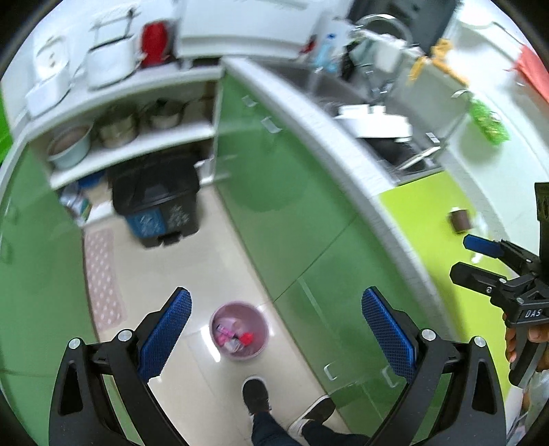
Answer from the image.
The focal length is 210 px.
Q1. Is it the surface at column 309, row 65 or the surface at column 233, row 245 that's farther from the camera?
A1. The surface at column 233, row 245.

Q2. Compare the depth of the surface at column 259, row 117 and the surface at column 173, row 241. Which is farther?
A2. The surface at column 173, row 241.

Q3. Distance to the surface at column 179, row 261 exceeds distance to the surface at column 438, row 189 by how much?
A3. Around 58.6 centimetres.

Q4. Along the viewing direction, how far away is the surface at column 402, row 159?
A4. Around 45.1 centimetres.

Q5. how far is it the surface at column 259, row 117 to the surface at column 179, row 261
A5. Around 81.0 centimetres.

